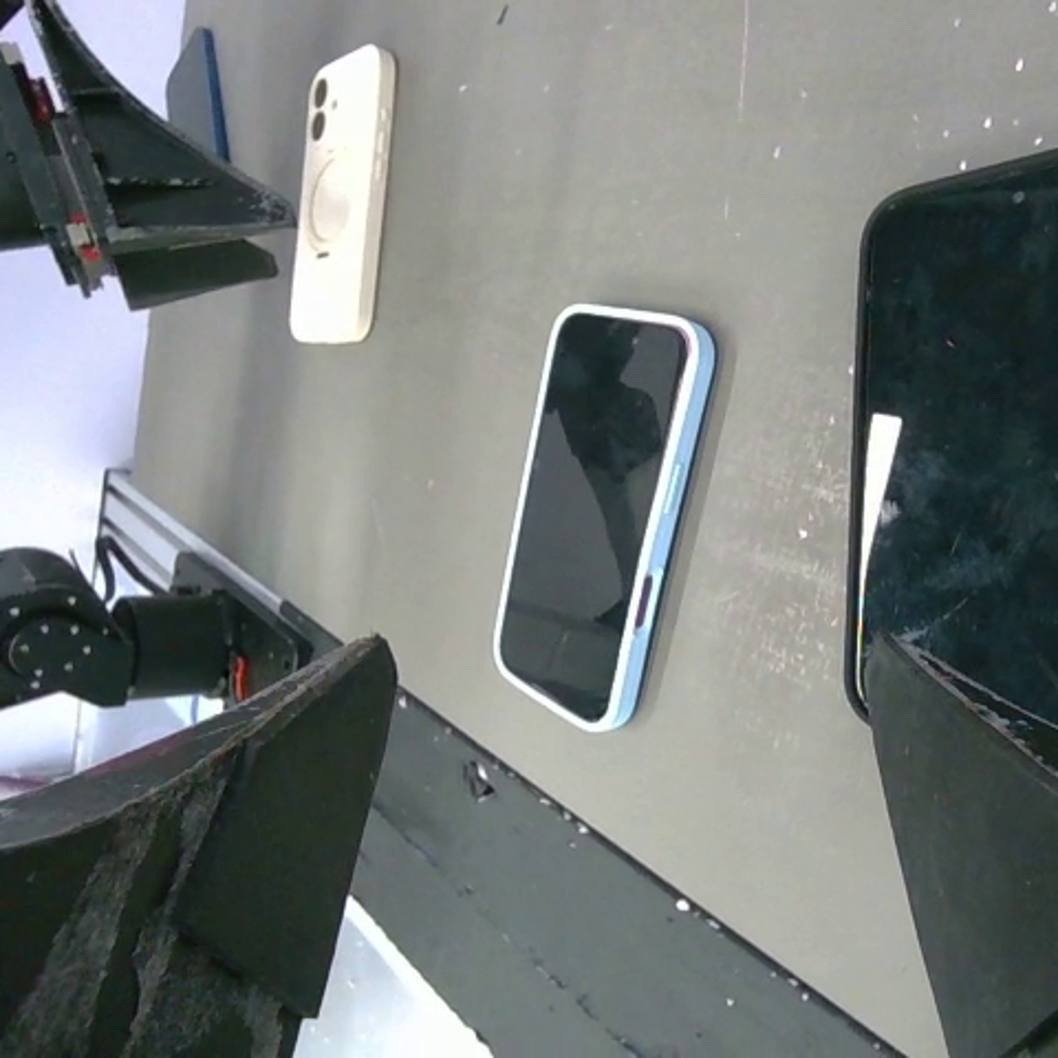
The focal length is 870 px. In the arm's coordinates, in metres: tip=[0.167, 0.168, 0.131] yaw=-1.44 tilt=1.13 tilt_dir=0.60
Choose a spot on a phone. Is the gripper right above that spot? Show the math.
Phone: at (624, 386)
Spot straight below the gripper: (937, 634)
Offset right in the image: about -0.108 m
Offset up in the image: about 0.084 m
Image right, in the arm's axes = (cos(yaw), sin(yaw)) = (cos(-1.44), sin(-1.44)) = (0.130, -0.991)
Image up, in the arm's axes = (-sin(yaw), cos(yaw)) = (0.991, 0.130)
Move = offset right * image right + offset up * image up = -0.108 * (0.130, -0.991) + 0.084 * (0.991, 0.130) = (0.069, 0.118) m
Target = tip + move = (0.167, 0.168) + (0.069, 0.118) = (0.236, 0.286) m
Distance to move = sqrt(0.069^2 + 0.118^2) = 0.137 m
Lined up (within 0.02 m)? 0.137 >= 0.02, so no
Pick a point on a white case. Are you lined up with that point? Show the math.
White case: at (351, 93)
Spot straight below the gripper: (937, 634)
Offset right in the image: about -0.307 m
Offset up in the image: about 0.271 m
Image right, in the arm's axes = (cos(yaw), sin(yaw)) = (cos(-1.44), sin(-1.44)) = (0.130, -0.991)
Image up, in the arm's axes = (-sin(yaw), cos(yaw)) = (0.991, 0.130)
Move = offset right * image right + offset up * image up = -0.307 * (0.130, -0.991) + 0.271 * (0.991, 0.130) = (0.229, 0.339) m
Target = tip + move = (0.167, 0.168) + (0.229, 0.339) = (0.396, 0.507) m
Distance to move = sqrt(0.229^2 + 0.339^2) = 0.409 m
Lined up (within 0.02 m)? 0.409 >= 0.02, so no
